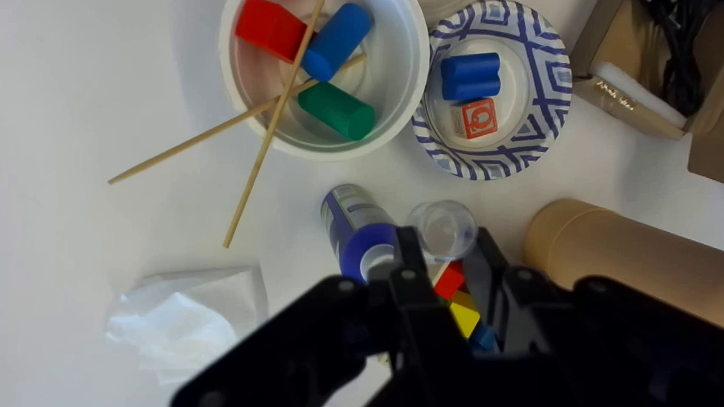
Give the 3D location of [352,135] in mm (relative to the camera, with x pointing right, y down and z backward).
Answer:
(-7, -53, -342)

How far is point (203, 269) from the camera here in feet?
1.322

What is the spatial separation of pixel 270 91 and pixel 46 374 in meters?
0.334

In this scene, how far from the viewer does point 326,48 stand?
0.332 m

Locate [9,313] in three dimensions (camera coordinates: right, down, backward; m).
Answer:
(-0.310, 0.097, -0.380)

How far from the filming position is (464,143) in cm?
42.1

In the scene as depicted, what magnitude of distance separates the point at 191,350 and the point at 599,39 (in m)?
0.473

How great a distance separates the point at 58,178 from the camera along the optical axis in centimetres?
36.2

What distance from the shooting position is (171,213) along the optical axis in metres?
0.386

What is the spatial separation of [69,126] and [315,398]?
356 mm

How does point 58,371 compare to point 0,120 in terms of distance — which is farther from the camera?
point 58,371

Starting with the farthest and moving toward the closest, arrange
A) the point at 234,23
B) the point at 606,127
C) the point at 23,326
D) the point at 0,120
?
the point at 606,127
the point at 23,326
the point at 0,120
the point at 234,23

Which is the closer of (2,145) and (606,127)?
(2,145)

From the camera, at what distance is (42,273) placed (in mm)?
377

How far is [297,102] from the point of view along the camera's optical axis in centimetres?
37.5

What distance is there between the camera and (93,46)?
13.59 inches

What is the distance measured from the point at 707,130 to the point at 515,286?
0.422 meters
